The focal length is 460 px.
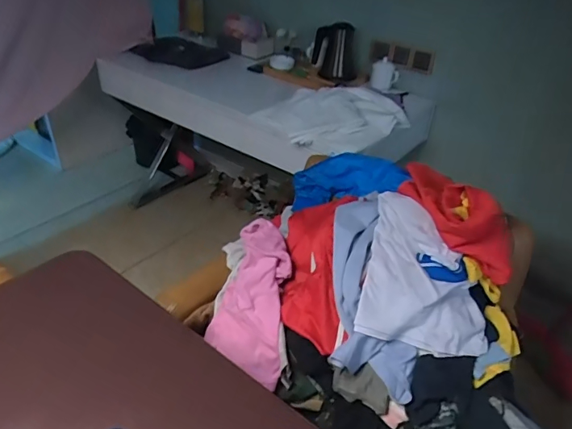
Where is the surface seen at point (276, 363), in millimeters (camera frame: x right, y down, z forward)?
(-19, 296, 909)

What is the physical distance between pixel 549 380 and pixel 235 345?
1.318 meters

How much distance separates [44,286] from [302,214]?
57.2 centimetres

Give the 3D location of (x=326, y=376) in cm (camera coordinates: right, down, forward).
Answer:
(7.8, 31.4, 88.5)

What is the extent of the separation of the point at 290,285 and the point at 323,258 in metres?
0.116

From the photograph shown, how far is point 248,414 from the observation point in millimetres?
629

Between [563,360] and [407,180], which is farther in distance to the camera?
[563,360]

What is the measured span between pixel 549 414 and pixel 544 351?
8.43 inches

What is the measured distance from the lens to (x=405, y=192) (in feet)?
3.281

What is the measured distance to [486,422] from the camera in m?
0.743

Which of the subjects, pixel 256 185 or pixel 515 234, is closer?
pixel 515 234

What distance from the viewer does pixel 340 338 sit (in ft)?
2.880

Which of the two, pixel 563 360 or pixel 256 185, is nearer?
pixel 563 360

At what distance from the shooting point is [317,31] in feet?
5.448

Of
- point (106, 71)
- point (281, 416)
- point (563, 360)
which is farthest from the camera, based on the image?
point (106, 71)

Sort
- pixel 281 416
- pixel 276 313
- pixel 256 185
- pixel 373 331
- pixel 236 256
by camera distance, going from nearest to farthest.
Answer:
1. pixel 281 416
2. pixel 373 331
3. pixel 276 313
4. pixel 236 256
5. pixel 256 185

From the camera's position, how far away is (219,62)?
1904 mm

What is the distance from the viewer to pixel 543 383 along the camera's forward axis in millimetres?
1632

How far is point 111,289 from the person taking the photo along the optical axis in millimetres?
838

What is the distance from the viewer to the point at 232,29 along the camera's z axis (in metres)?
2.088

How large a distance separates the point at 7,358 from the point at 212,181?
169.2cm

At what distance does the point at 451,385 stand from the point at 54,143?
98.07 inches

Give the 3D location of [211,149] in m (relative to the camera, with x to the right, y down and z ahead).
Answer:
(-0.399, -0.350, 2.465)
